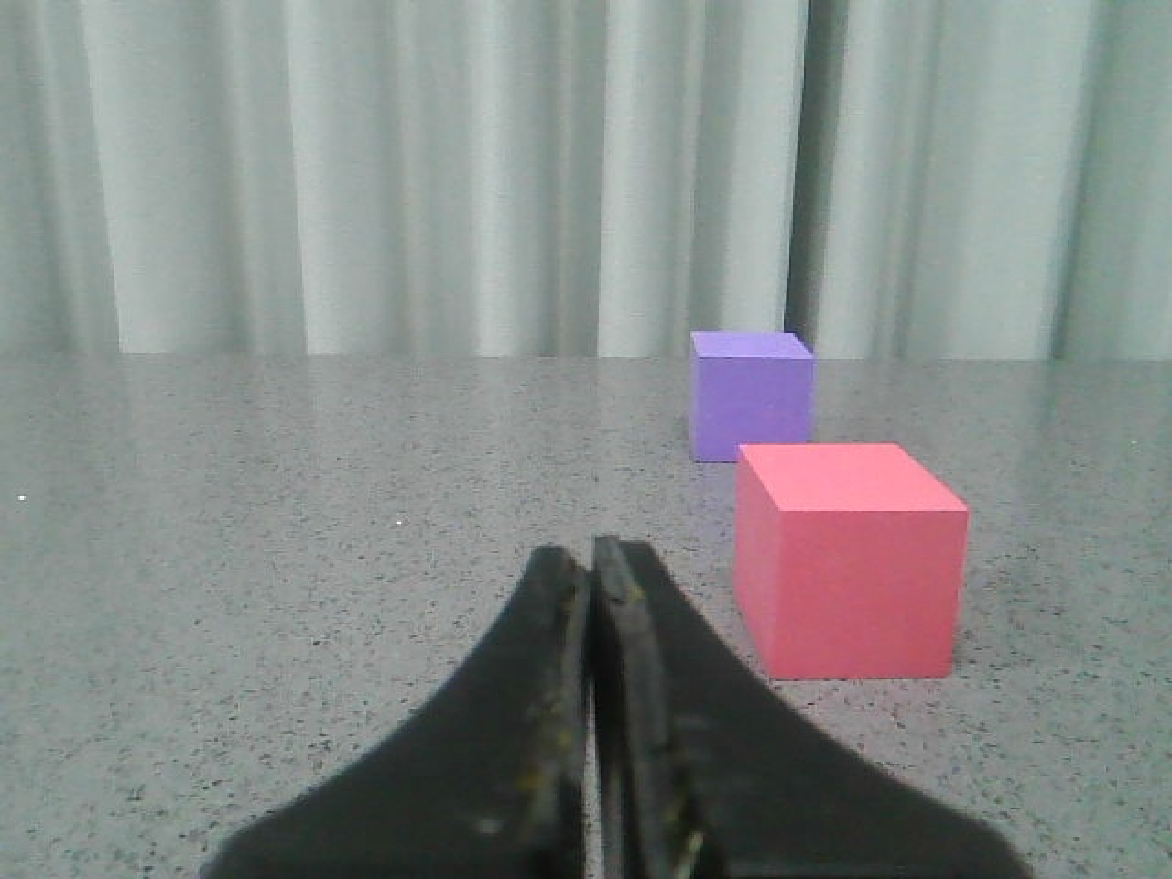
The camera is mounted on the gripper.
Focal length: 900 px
The breadth of the pinkish-red cube is about 8.0 centimeters.
